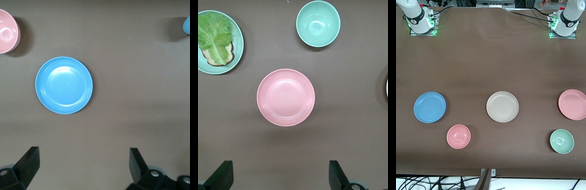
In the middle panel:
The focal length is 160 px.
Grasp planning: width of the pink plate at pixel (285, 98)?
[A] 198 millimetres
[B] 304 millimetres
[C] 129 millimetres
[A] 198 millimetres
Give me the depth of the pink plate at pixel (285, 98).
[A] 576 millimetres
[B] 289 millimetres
[A] 576 millimetres
